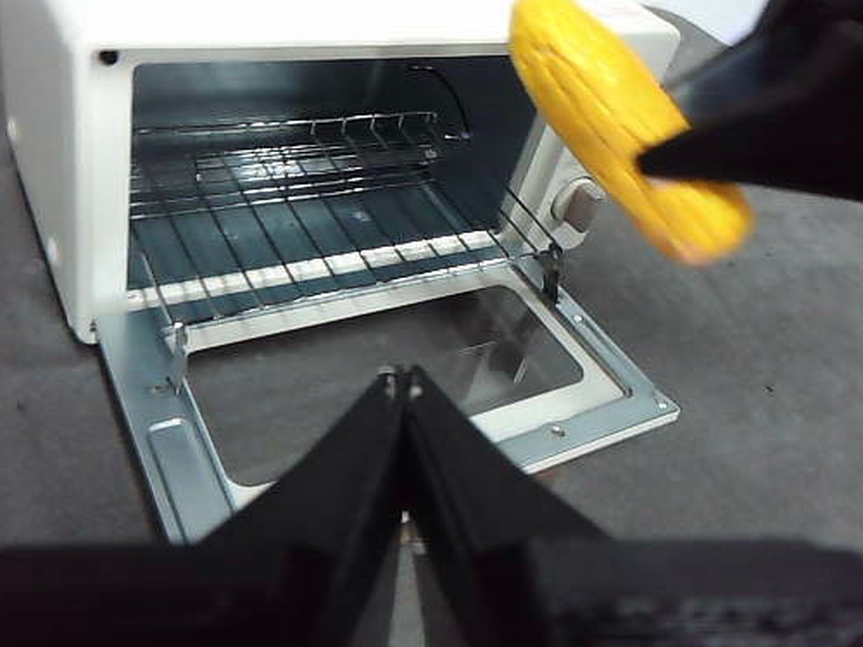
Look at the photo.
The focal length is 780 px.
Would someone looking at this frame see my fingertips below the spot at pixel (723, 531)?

No.

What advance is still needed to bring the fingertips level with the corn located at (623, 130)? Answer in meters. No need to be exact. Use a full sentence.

Moving straight along its axis, the tool tip reaches the level of the corn located at (623, 130) after 0.17 m.

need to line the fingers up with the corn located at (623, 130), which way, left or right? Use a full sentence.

Relative to the end effector, the corn located at (623, 130) falls on the right.

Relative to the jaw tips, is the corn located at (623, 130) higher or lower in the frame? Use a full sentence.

In the frame, the corn located at (623, 130) appears higher than the jaw tips.

